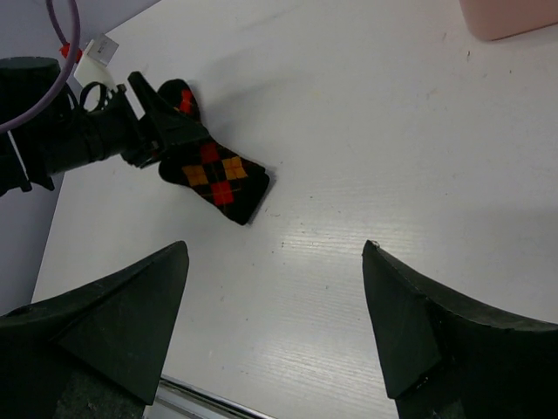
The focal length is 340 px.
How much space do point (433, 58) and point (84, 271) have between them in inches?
26.12

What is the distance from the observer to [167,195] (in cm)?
54.3

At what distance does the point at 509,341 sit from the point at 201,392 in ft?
1.431

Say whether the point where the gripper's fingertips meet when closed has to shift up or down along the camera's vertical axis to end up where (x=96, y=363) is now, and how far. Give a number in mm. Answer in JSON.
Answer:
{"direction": "down", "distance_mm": 18}

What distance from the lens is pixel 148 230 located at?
21.70 inches

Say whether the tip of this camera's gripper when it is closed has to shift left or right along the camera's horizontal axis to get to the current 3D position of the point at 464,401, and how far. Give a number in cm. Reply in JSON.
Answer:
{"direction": "right", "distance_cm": 4.0}

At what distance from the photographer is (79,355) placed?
0.072 metres

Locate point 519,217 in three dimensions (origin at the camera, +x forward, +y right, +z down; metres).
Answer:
(0.273, 0.188, 0.008)

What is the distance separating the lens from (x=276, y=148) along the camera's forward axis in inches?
17.23

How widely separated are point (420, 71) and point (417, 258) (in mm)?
194

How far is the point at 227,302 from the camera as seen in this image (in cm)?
42.4

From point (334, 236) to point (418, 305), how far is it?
0.920ft

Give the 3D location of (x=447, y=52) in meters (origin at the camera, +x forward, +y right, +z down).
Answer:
(0.341, 0.163, -0.156)

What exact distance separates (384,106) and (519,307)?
0.227 m

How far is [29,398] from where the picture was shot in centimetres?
6.2

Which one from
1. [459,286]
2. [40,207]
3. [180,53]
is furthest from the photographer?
[40,207]

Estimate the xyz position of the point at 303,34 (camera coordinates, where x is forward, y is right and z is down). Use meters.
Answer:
(0.460, 0.024, -0.234)

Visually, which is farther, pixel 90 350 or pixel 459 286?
pixel 459 286

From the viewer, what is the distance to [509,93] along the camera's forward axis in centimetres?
30.0

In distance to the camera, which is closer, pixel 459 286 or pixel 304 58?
pixel 459 286

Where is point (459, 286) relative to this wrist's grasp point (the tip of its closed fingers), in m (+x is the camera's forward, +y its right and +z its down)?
(0.136, 0.151, 0.048)

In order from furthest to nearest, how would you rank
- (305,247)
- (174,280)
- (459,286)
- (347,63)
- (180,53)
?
(180,53) → (347,63) → (305,247) → (459,286) → (174,280)

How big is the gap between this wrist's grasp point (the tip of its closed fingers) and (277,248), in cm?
25.3

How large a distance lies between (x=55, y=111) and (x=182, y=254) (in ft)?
1.007

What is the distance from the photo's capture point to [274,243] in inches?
15.93

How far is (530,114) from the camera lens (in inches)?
11.27

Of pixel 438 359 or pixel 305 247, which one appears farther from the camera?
pixel 305 247
